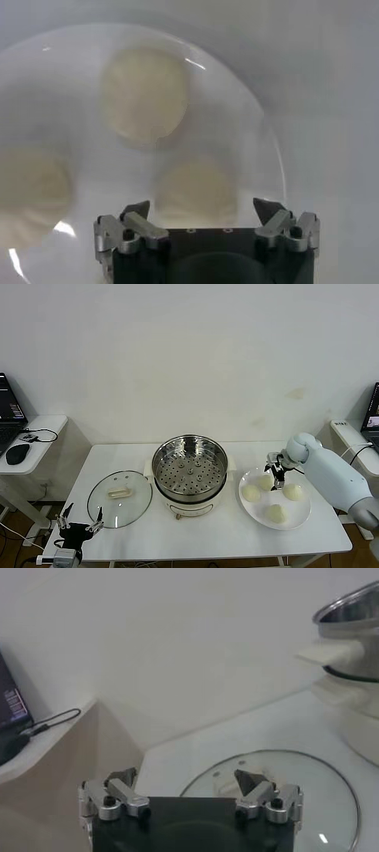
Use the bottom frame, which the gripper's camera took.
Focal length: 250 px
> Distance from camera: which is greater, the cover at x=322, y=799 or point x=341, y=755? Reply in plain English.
Point x=341, y=755 lies farther out.
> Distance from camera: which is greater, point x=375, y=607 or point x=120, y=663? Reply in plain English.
Point x=120, y=663 lies farther out.
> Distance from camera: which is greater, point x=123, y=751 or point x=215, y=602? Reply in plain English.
Point x=123, y=751 lies farther out.
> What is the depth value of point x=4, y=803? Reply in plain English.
80.1 cm.
